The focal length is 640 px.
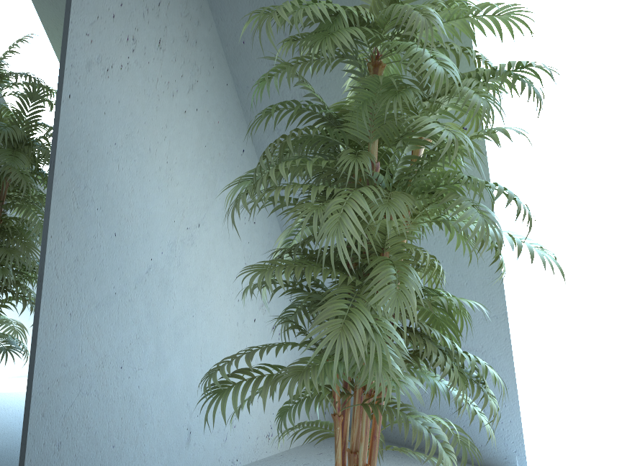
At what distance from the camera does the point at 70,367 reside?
7.39ft

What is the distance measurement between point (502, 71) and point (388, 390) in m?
0.85

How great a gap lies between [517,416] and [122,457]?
1.89 metres

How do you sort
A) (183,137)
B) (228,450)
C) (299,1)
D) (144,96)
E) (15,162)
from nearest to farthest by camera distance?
(299,1) → (15,162) → (144,96) → (183,137) → (228,450)

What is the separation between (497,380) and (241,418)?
1695 mm

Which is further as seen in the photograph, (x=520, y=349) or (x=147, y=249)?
(x=520, y=349)

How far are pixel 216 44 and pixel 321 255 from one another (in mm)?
1320

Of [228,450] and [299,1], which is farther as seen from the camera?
[228,450]

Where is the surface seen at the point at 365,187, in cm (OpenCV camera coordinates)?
(13, -11, 158)

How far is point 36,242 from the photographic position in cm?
213

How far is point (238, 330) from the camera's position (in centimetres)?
305

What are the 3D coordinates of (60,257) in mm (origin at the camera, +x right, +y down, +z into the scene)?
(-873, 86, 2194)

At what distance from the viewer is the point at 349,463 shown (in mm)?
1859

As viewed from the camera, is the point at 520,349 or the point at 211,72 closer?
the point at 211,72

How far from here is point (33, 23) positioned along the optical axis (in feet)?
6.82

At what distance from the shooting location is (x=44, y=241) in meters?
2.16

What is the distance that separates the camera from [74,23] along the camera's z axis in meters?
2.19

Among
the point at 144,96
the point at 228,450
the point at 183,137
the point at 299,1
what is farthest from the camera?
the point at 228,450

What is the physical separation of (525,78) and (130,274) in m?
1.58

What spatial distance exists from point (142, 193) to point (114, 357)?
64cm

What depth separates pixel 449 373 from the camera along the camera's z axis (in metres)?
1.80

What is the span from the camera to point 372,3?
1809 millimetres

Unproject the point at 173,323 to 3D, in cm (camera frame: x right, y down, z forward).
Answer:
(-58, 38, 268)
